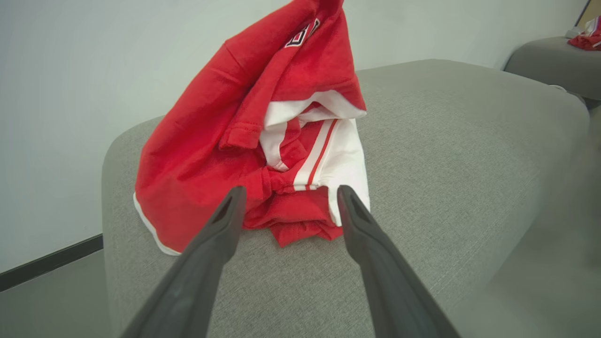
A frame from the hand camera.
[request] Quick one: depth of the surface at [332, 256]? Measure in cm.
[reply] Approx. 18.3cm.
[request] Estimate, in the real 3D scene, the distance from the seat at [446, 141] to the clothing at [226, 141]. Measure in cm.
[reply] Approx. 30.2cm.
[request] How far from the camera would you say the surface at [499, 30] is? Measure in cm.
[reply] Approx. 89.4cm.
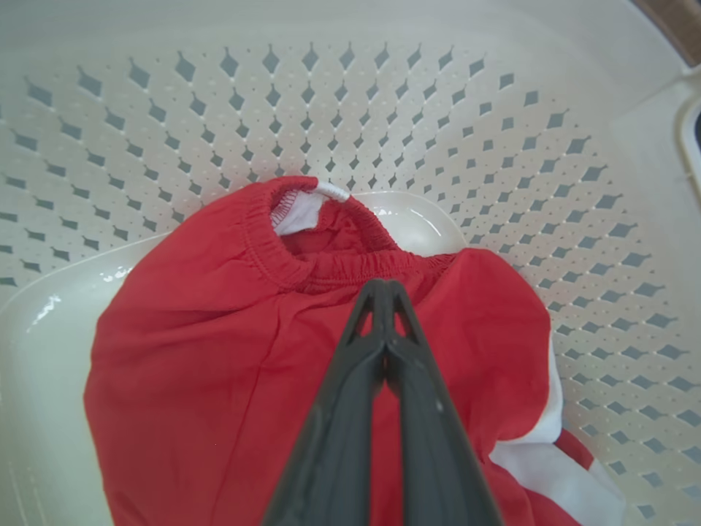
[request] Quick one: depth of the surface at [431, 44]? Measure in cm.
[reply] Approx. 13.0cm.
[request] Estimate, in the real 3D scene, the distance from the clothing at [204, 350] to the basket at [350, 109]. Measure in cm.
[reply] Approx. 11.9cm.
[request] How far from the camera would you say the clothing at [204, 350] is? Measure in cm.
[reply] Approx. 15.3cm.
